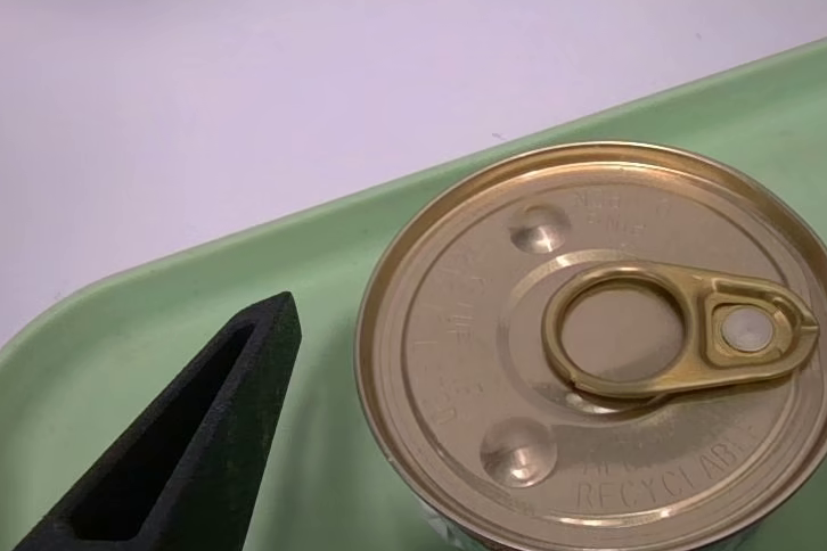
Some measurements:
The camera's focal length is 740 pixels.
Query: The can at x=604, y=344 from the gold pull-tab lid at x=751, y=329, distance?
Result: Estimated: 1.9 centimeters.
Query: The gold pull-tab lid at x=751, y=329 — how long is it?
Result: 3.6 centimeters or so.
